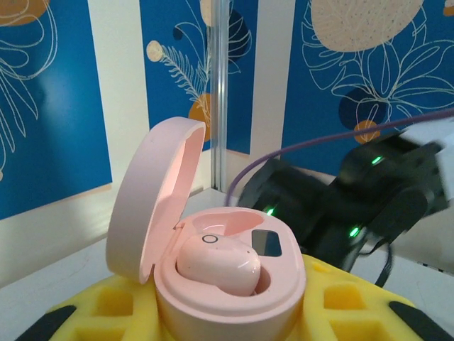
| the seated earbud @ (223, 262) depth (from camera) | 6.6 cm |
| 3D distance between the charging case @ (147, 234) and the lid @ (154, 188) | 1.0 cm |
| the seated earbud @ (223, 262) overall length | 2.1 cm |
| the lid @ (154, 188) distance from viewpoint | 6.0 cm |
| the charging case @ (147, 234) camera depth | 6.1 cm |
